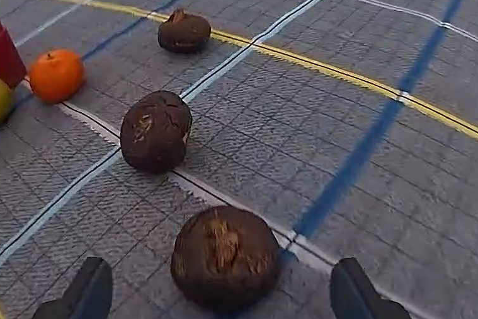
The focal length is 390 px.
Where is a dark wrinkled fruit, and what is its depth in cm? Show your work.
Pixel: (224, 262)
Opposite edges: (174, 249), (279, 270)
Span in the image = sqrt((279 - 174)^2 + (270 - 249)^2) = 107 px
True span: about 3.8 cm
Distance = focal length * true span / span in the image = 390 * 3.8 / 107 = 13.9 cm
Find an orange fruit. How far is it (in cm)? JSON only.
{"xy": [56, 74], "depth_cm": 22.6}
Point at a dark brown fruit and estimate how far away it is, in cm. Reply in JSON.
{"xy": [186, 31], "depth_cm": 24.1}
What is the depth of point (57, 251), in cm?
16.4
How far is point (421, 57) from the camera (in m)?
0.223
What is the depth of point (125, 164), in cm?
19.5
